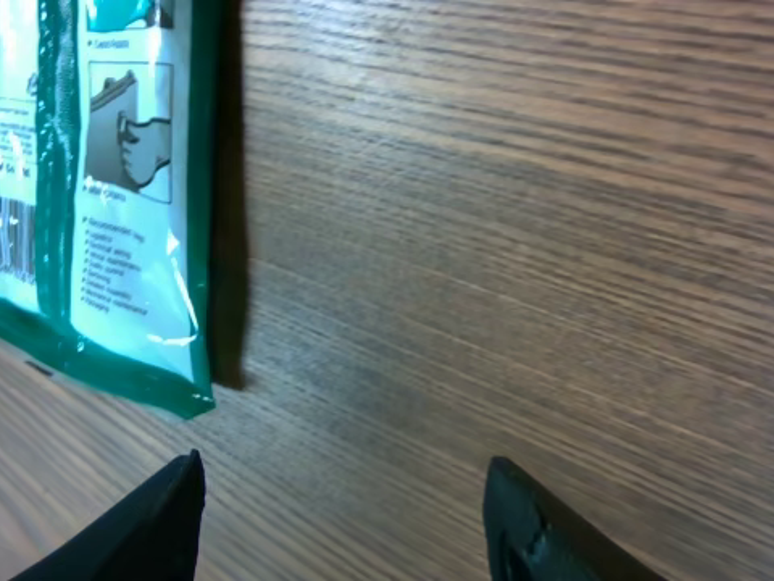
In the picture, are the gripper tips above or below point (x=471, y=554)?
above

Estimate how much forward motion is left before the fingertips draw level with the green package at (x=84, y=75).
113mm

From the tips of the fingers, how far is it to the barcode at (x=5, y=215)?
182mm

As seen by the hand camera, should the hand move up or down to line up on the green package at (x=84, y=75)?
up

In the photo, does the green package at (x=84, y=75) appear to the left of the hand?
yes

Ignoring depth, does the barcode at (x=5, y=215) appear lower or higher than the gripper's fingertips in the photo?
higher

